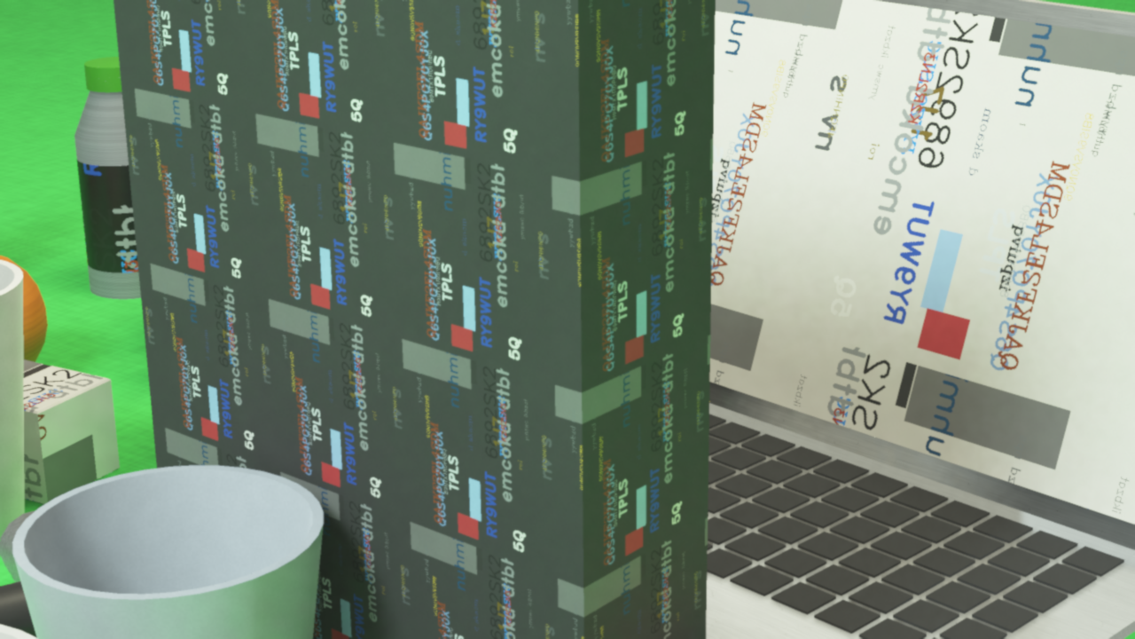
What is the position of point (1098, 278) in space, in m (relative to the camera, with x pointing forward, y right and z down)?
(0.699, 0.200, -0.016)

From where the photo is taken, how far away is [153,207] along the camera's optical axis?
0.567 m

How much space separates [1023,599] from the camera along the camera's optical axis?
2.110ft

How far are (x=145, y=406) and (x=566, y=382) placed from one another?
17.02 inches

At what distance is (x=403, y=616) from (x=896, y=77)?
0.349 meters

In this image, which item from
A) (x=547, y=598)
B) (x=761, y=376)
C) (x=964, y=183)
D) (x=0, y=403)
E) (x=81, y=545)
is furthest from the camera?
(x=761, y=376)

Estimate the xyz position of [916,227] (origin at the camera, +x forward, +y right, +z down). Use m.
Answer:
(0.756, 0.142, -0.037)

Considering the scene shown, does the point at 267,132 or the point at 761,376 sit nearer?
the point at 267,132

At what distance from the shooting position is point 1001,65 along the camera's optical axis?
73.6 centimetres

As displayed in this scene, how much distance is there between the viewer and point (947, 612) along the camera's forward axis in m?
0.635

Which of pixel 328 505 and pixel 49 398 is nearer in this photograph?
pixel 328 505

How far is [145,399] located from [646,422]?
430 mm

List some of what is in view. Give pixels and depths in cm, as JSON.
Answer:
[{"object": "laptop", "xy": [922, 321], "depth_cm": 74.9}]

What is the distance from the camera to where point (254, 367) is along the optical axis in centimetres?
55.5

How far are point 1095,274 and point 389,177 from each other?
32.2 cm

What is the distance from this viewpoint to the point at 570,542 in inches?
19.12

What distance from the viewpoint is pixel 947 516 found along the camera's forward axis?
2.316ft

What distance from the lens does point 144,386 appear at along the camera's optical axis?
2.887 feet
